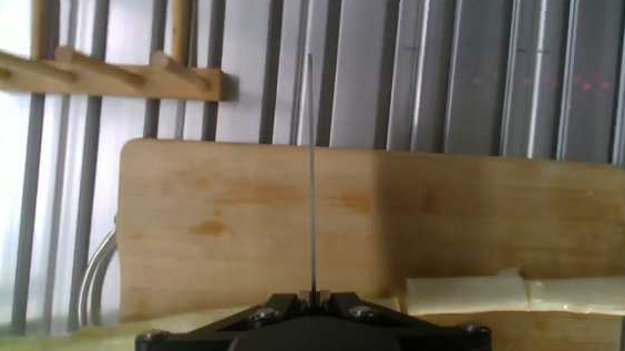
Q: Distance of the spot at pixel (446, 126) from the lens?
A: 34.1 cm
Q: Does the spot at pixel (16, 103) fall at a range of less than 80 cm from the camera? (yes/no)
A: Yes
Q: Are the camera and the spot at pixel (235, 253) separated by more than 48 cm? (yes/no)
A: No
Q: How far from the spot at pixel (372, 199) is the spot at pixel (430, 89)?
A: 8.7 cm
Q: distance camera the spot at pixel (50, 193)
A: 35.1 cm
Q: How far into the scene is the spot at pixel (304, 262), counting from the camera?
A: 33.2 cm
Q: How much distance lies between the spot at pixel (235, 253) and the spot at pixel (50, 193), point to point?
A: 13.6 cm
Q: Tell me the distance between the camera and the spot at pixel (430, 89).
A: 34.1 cm
